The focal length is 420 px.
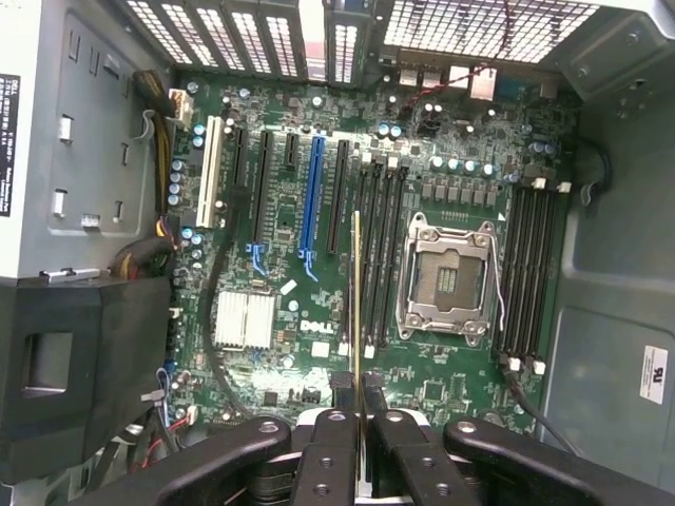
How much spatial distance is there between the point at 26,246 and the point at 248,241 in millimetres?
160

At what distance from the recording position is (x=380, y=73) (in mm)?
325

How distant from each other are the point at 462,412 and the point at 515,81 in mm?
269

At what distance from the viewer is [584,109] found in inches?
12.97

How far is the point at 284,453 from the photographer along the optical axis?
98mm

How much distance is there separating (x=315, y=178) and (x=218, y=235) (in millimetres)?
91

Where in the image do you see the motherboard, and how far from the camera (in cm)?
[285, 369], 34.0 cm

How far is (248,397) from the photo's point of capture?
340 millimetres

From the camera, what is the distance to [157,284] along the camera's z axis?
29.2 centimetres

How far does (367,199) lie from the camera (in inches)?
13.18

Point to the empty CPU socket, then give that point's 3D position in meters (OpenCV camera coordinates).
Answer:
(450, 276), at (0.093, 0.015, 0.336)

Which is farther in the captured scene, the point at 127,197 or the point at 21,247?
the point at 127,197

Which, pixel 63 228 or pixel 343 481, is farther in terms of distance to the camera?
pixel 63 228

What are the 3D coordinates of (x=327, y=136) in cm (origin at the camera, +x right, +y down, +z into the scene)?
(-0.7, -9.8, 33.5)

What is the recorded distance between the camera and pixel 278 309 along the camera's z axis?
0.339 meters

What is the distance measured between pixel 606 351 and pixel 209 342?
0.953ft

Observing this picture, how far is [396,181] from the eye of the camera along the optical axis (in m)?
0.334

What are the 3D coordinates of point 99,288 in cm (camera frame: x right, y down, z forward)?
(-12.7, 1.6, 22.0)

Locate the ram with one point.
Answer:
(357, 286)
